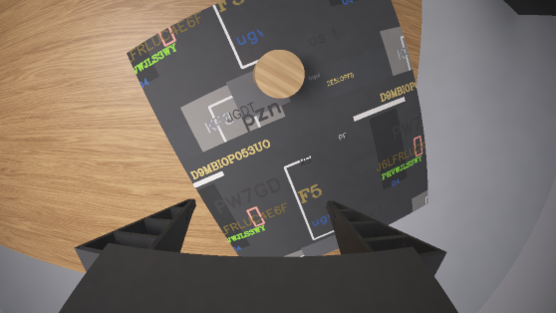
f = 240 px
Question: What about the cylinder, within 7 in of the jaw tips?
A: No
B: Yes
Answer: B: Yes

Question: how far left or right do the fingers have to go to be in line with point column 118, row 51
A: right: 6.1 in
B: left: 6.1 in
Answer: B: left: 6.1 in

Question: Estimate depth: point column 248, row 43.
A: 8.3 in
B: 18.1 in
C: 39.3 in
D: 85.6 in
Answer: A: 8.3 in

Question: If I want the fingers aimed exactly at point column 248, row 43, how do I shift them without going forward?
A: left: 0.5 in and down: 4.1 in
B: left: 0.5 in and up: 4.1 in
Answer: B: left: 0.5 in and up: 4.1 in

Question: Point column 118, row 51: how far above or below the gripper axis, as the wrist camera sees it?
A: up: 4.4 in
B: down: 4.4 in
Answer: A: up: 4.4 in

